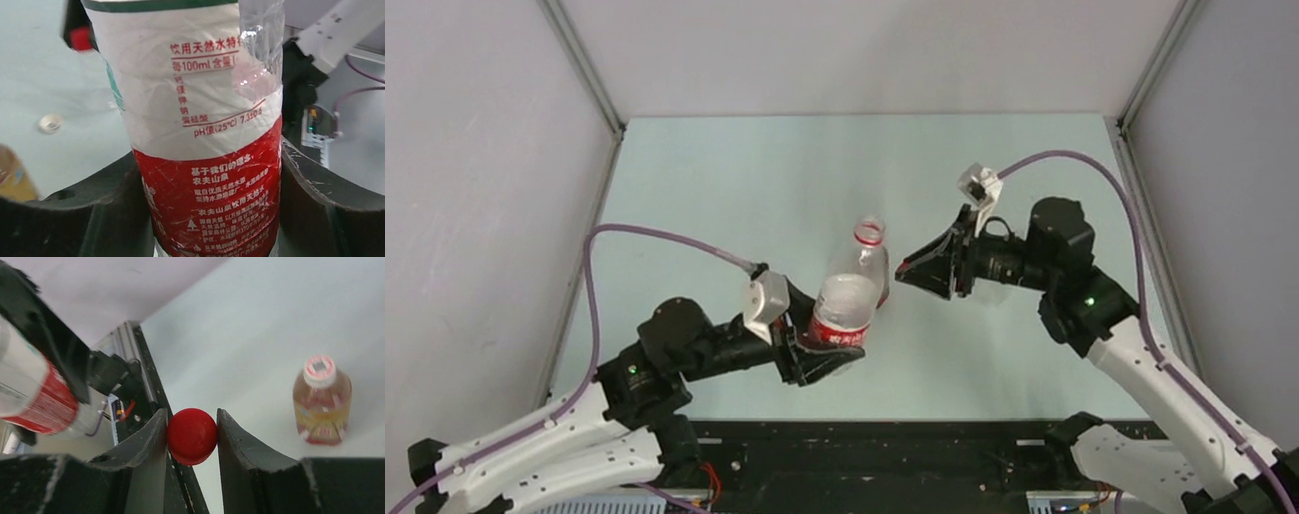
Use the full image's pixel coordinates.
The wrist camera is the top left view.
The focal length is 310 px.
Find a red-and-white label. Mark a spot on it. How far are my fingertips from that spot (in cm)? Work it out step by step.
Where the fingertips would meet: pixel (217, 137), depth ≈ 14.9 cm
Red-and-white label: pixel (203, 169), depth ≈ 8.2 cm
Ahead = object depth - fingertip depth = 8.2 - 14.9 = -6.7 cm
Right of the fingertips ≈ -0.3 cm
Down from the fingertips ≈ 0.0 cm
Total distance = sqrt(ahead^2 + right^2 + down^2) = sqrt((-6.7)^2 + (-0.3)^2 + 0.0^2) = 6.7 cm
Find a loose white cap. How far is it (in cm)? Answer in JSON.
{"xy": [50, 122], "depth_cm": 49.7}
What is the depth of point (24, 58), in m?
0.590
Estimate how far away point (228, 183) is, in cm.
8.5
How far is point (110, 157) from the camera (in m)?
0.475
